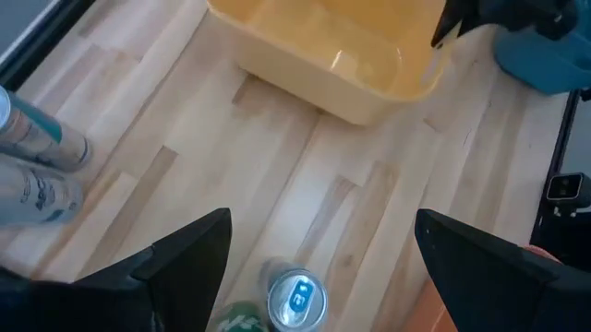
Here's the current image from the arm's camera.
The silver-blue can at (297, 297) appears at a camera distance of 274 mm.
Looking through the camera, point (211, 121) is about 402 mm away.
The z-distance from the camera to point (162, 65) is 404 mm.
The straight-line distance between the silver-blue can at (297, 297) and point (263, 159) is 191 mm.
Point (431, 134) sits 460 mm from the camera.
